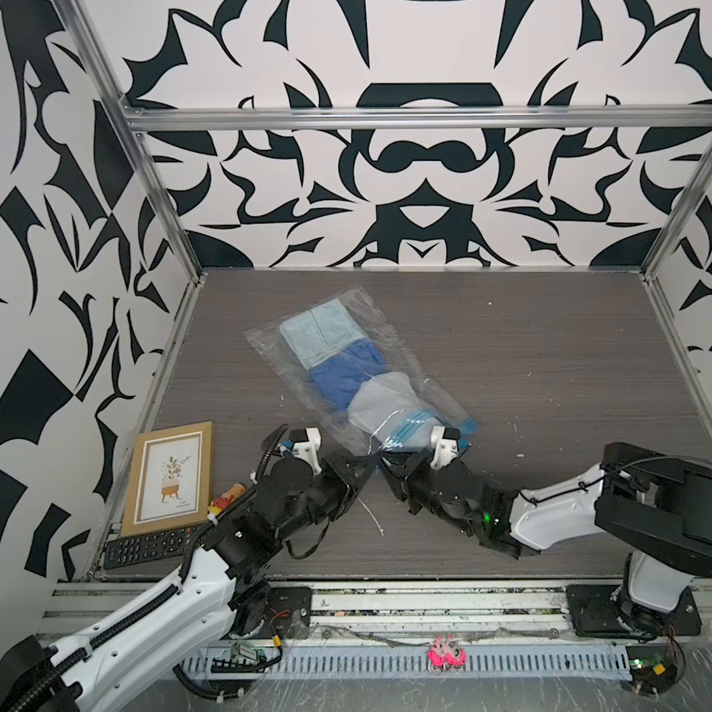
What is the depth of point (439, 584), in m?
0.791
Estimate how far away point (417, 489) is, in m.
0.737
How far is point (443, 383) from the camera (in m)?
1.009
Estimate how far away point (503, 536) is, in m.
0.639
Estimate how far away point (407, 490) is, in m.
0.733
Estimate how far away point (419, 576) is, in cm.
79.2
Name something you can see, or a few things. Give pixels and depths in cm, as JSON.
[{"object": "pink toy on rail", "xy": [442, 652], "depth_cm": 71.2}, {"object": "green circuit board", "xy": [653, 670], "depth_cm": 71.7}]
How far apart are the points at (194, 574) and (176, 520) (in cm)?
31.5
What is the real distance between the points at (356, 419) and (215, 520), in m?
0.333
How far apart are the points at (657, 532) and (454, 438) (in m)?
0.379
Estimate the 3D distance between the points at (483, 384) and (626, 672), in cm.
51.9
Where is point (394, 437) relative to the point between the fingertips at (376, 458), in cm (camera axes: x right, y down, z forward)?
3.1, -3.3, 0.8
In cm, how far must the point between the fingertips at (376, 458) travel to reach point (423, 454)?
10.9
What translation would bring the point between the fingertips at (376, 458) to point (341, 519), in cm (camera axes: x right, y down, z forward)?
-5.0, 7.5, -7.0
